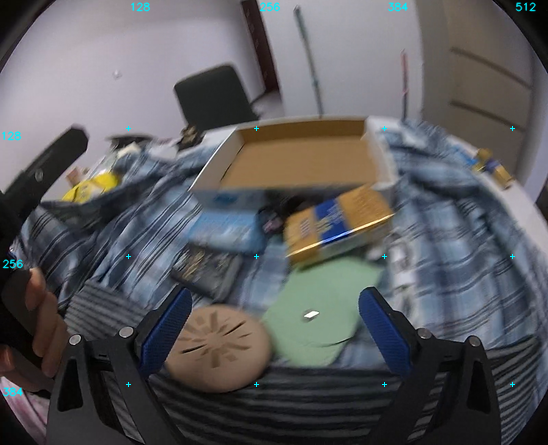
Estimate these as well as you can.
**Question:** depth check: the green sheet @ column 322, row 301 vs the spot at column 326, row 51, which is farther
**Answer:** the spot at column 326, row 51

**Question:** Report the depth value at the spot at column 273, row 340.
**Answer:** about 15.0 centimeters

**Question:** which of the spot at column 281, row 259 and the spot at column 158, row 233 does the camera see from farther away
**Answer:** the spot at column 158, row 233

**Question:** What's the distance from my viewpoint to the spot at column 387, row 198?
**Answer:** about 20.4 centimeters

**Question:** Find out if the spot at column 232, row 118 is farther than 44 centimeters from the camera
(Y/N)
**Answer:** Y

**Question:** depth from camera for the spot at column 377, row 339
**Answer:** about 7.7 centimeters

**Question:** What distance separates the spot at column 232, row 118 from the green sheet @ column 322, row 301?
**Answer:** about 114.2 centimeters

